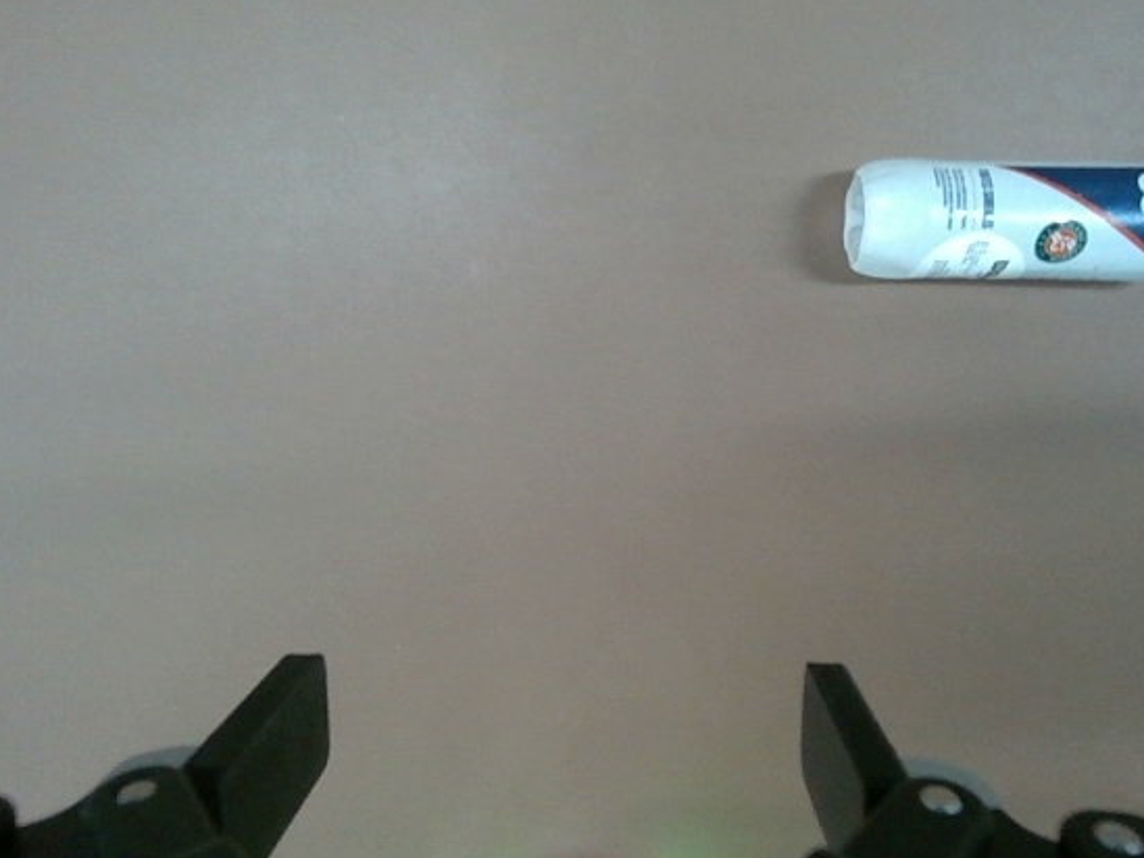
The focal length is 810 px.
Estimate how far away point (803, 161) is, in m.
0.554
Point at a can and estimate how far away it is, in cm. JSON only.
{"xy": [924, 217], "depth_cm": 48.7}
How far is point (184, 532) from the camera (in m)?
0.641
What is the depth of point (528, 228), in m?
0.574
